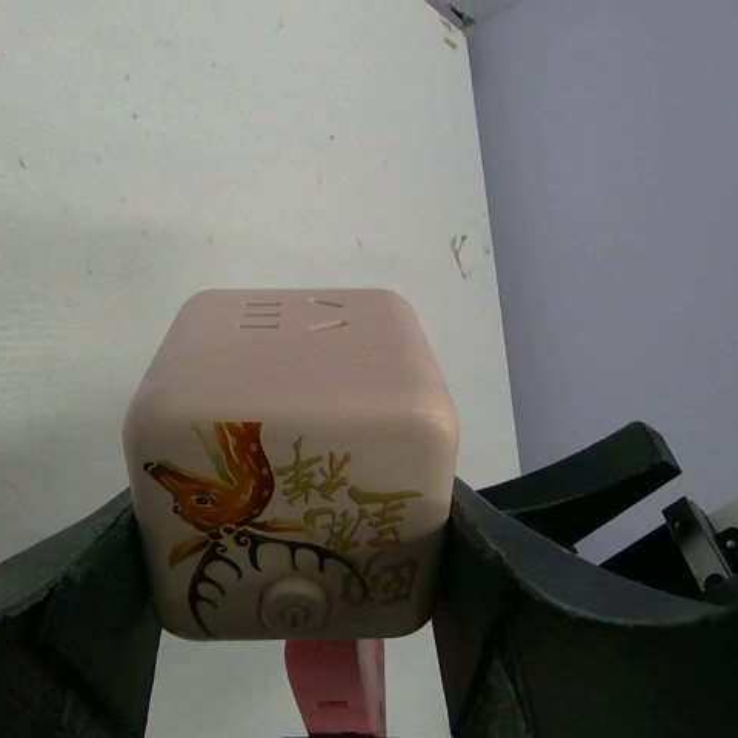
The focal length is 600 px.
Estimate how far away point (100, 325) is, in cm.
28.9
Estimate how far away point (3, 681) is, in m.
0.065
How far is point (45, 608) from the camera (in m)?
0.075
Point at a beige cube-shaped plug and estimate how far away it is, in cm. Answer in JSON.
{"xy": [292, 426], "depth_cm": 9.5}
